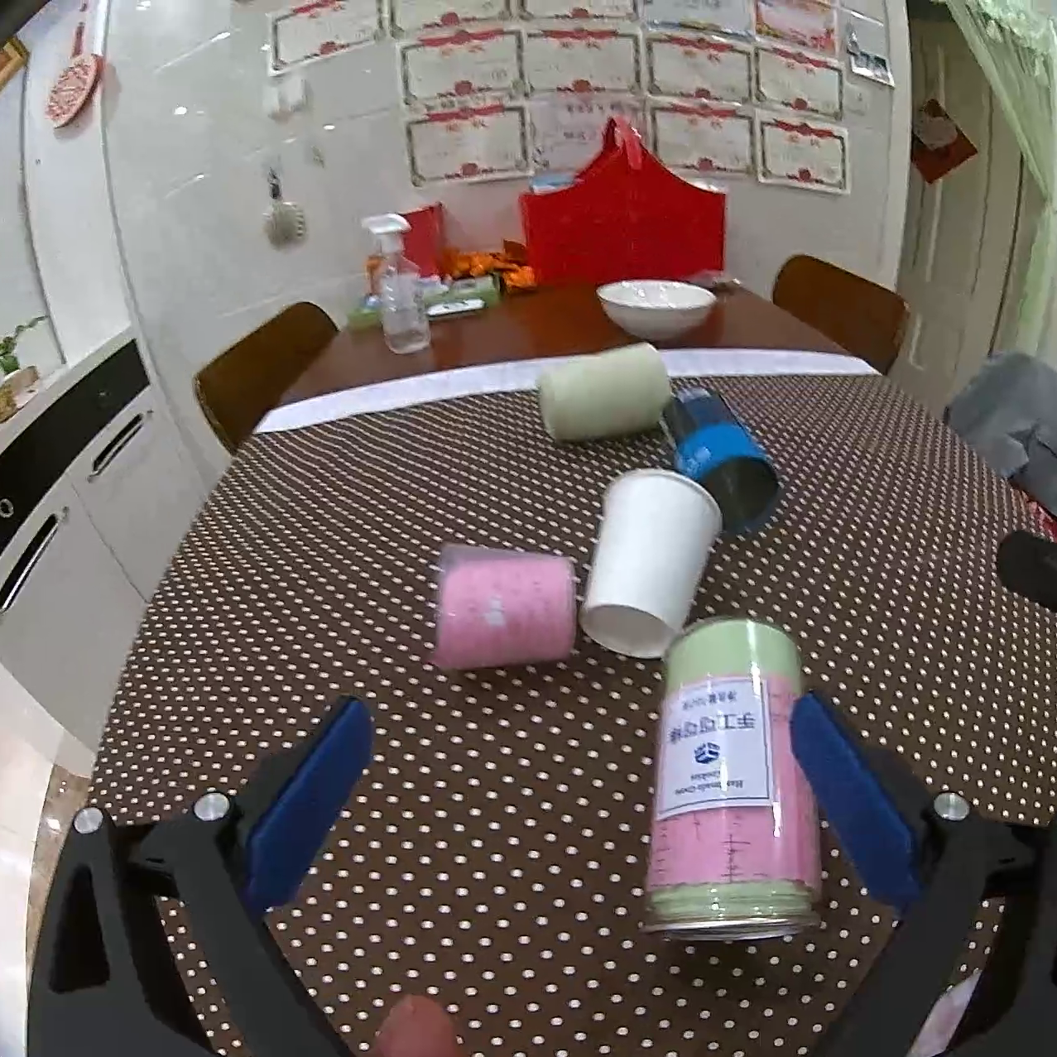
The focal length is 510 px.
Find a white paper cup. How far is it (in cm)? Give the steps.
Pixel: (659, 532)
Edge pixels: (610, 649), (677, 473)
Apparent size = sqrt((677 - 610)**2 + (649 - 473)**2) = 188 px
Physical size ~ 10.7 cm
Distance from the camera = focal length * physical size / apparent size = 510 * 10.7 / 188 = 29.0 cm
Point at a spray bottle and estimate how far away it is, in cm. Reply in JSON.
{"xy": [397, 285], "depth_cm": 63.8}
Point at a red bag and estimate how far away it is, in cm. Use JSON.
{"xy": [626, 222], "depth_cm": 84.9}
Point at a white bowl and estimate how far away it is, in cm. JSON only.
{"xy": [646, 308], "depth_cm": 61.7}
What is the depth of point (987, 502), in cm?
37.1
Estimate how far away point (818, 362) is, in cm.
59.9
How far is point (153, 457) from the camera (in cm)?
101.6
